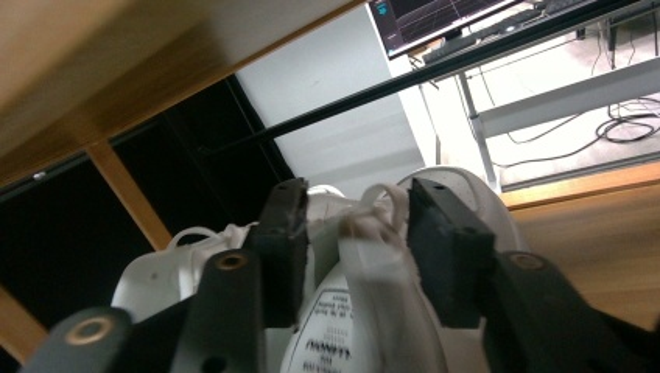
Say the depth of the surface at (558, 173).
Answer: 159.9 cm.
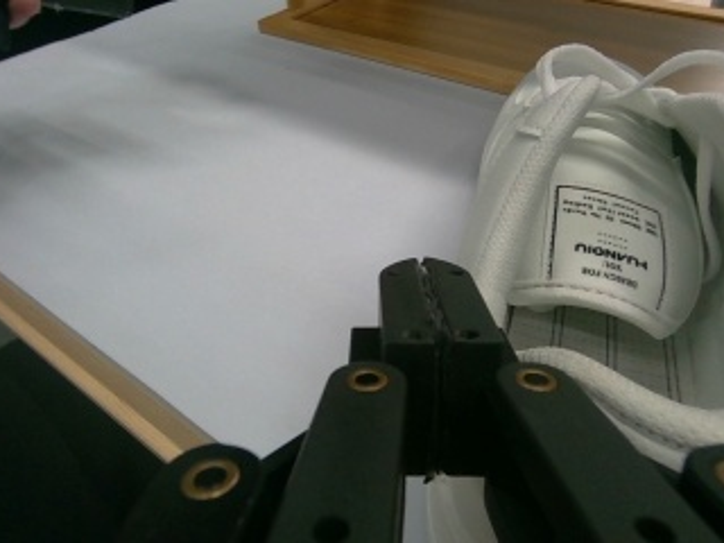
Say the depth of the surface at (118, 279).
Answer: 24.6 cm.
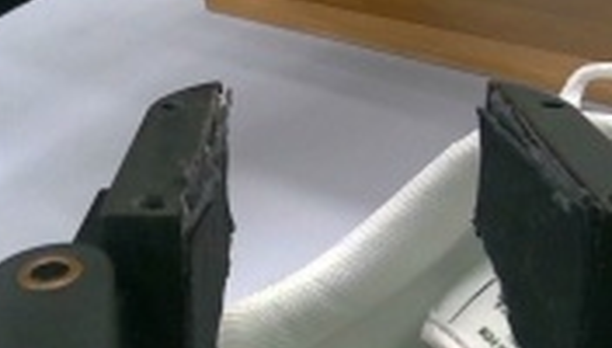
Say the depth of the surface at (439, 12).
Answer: 43.5 cm.
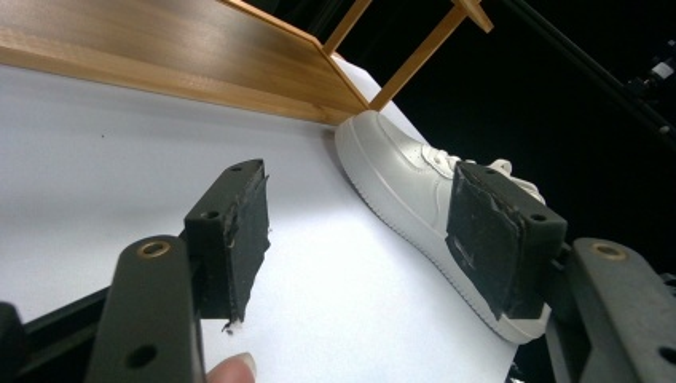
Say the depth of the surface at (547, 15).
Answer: 112.8 cm.
